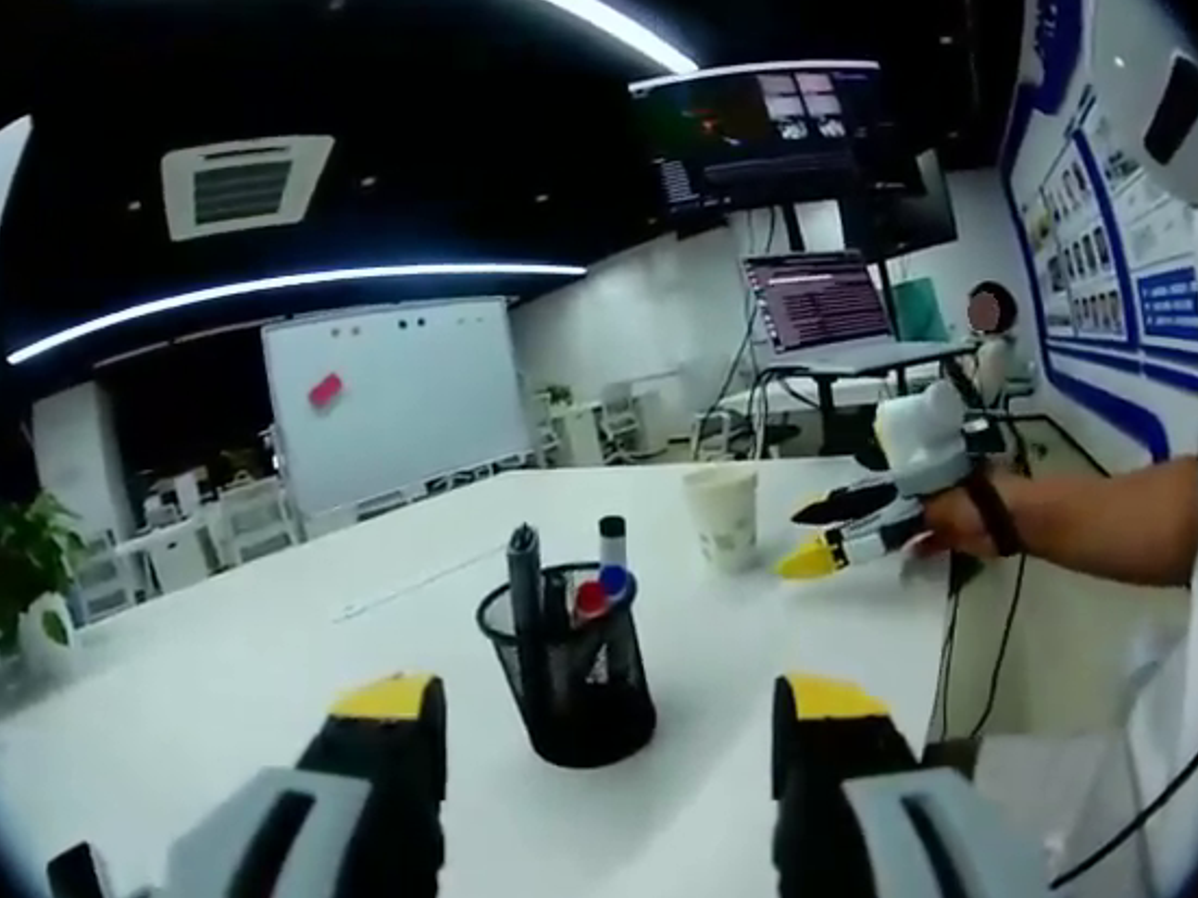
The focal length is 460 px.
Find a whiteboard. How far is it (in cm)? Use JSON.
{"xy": [396, 398], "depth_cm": 133.3}
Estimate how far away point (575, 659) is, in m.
0.204
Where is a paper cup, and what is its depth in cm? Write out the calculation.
Position in the image: (718, 490)
Edges: (692, 518), (755, 518)
Size in the image = 755 - 692 = 63 px
Real size: about 6.0 cm
Distance from the camera = focal length * real size / size in the image = 460 * 6.0 / 63 = 43.8 cm
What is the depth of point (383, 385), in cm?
130.2
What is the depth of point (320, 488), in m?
1.156
